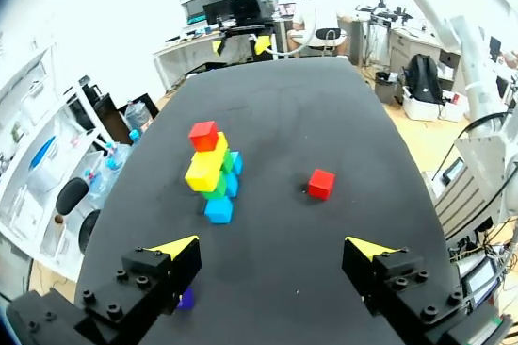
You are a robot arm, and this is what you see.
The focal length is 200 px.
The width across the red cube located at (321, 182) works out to 33 mm.
